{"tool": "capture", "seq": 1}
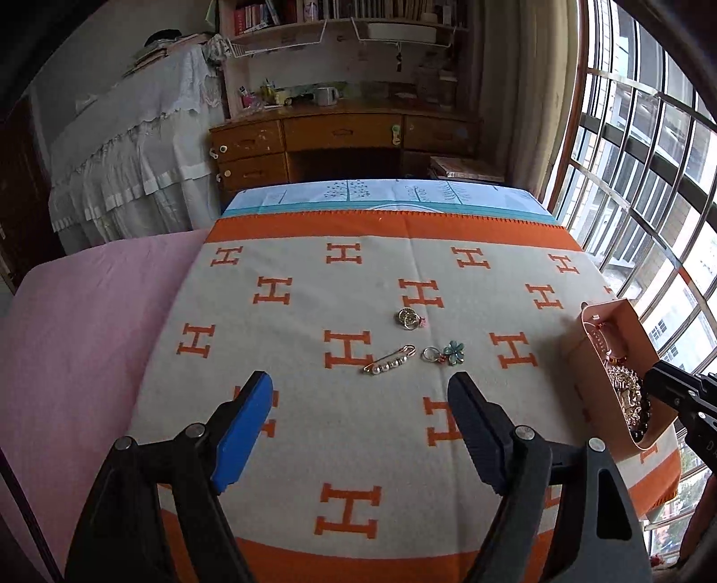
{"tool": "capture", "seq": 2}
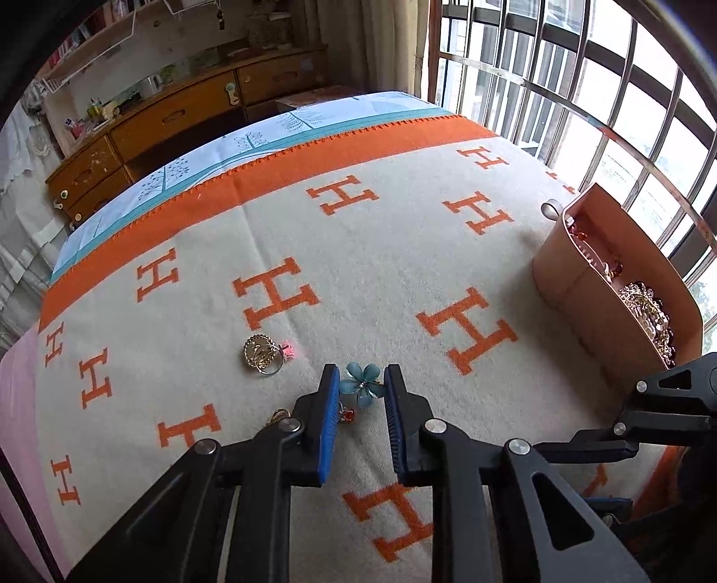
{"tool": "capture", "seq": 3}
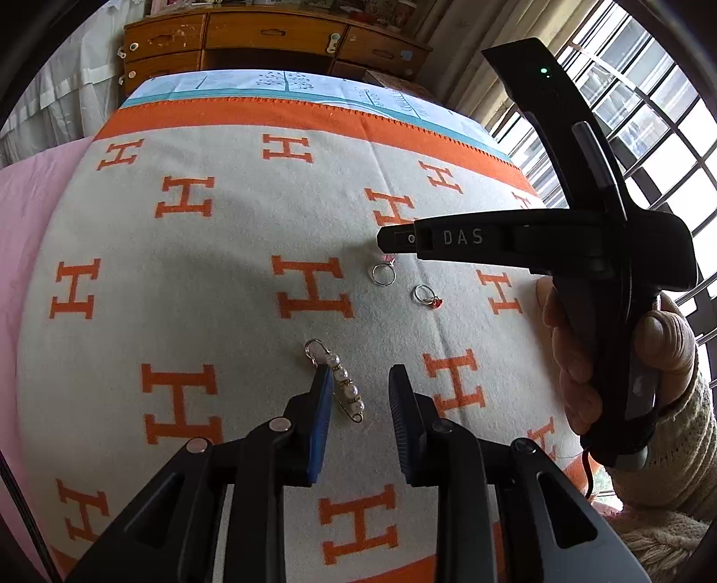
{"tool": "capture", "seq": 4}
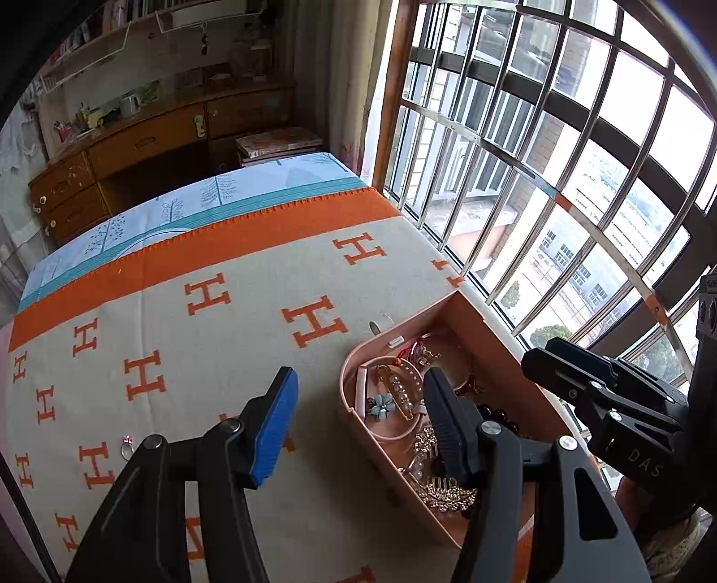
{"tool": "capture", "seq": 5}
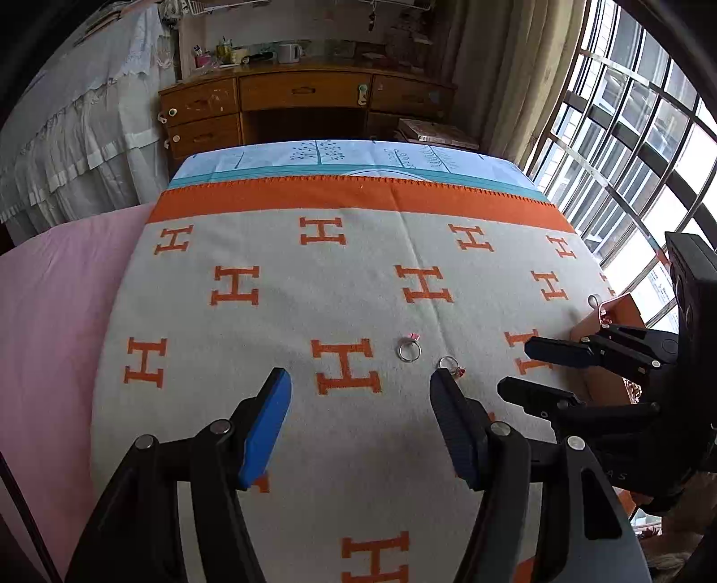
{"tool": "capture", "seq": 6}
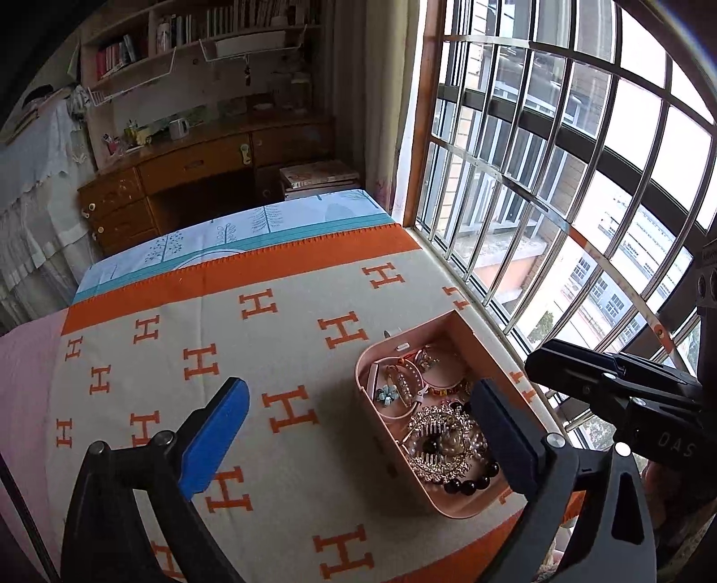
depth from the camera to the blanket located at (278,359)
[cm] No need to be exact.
29 cm
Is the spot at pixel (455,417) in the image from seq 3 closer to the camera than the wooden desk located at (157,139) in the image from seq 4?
yes
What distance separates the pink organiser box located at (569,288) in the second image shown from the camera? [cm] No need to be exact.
13 cm
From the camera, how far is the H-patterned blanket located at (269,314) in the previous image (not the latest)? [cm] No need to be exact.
22 cm
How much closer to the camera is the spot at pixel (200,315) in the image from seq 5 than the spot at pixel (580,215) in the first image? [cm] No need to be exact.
50 cm
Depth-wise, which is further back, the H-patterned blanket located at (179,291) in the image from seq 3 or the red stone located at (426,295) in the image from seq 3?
the red stone
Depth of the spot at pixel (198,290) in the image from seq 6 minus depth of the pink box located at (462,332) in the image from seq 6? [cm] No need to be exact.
7 cm
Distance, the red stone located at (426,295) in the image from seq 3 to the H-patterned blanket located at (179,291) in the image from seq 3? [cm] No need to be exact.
17 cm
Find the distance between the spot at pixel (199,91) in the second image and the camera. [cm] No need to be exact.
60 cm
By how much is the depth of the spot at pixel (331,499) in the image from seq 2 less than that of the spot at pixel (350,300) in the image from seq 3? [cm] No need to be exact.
7 cm
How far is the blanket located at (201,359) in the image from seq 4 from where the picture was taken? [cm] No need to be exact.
21 cm
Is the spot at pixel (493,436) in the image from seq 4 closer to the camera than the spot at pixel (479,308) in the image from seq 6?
yes
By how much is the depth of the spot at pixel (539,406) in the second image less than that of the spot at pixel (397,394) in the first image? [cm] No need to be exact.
11 cm
